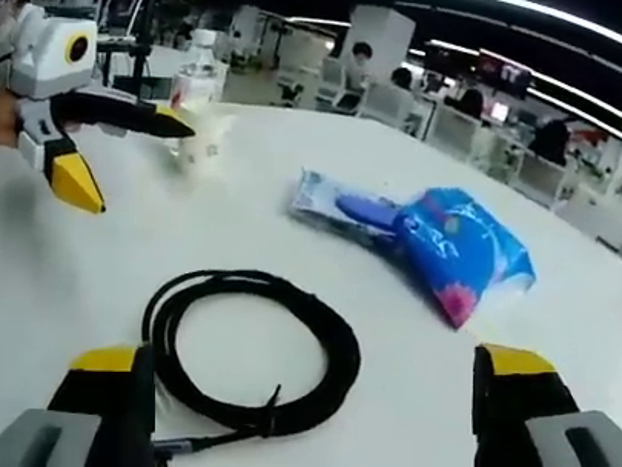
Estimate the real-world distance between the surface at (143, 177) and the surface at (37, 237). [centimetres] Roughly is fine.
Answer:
17 cm
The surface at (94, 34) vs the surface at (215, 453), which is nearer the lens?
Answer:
the surface at (215, 453)
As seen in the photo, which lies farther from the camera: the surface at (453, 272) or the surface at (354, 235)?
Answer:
the surface at (354, 235)
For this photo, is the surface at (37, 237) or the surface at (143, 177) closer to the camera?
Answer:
the surface at (37, 237)
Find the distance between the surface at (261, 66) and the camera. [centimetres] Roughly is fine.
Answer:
500 cm
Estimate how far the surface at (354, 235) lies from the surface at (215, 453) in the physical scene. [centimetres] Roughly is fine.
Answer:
27 cm
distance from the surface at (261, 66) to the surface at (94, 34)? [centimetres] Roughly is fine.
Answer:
552 cm
